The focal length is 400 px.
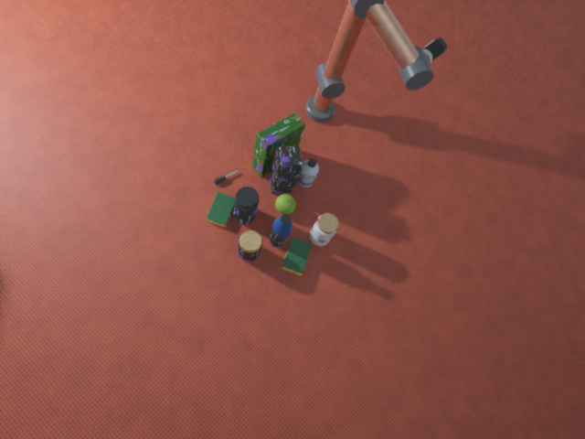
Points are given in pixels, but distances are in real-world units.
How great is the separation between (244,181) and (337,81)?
482mm

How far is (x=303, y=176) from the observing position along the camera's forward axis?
143.5cm

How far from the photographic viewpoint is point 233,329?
4.151ft

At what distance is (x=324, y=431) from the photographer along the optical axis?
1198 mm

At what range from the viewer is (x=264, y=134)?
1304mm

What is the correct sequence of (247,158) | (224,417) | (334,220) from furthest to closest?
(247,158) → (334,220) → (224,417)

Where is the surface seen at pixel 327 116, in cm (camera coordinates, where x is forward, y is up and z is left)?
(159.2, 40.5, -13.9)

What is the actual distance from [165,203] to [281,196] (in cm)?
39.8

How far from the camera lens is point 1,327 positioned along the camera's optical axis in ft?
3.817

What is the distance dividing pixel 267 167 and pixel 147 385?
791 millimetres

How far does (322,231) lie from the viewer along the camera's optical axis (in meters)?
1.311

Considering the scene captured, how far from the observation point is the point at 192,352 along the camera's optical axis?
1.221m

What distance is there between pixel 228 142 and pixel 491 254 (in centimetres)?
107.3

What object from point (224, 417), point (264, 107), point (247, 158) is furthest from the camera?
point (264, 107)

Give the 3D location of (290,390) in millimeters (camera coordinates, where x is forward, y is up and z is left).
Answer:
(1225, -519, 7)

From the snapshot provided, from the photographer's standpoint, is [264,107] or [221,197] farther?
[264,107]

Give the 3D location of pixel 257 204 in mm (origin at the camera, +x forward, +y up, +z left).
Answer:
(1296, 48, 113)

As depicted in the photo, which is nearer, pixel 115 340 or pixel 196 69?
pixel 115 340

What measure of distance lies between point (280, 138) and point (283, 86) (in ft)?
1.469

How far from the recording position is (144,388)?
3.821ft

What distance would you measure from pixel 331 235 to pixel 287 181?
0.242 m

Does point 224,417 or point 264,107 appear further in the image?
point 264,107

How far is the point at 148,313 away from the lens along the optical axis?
4.077ft
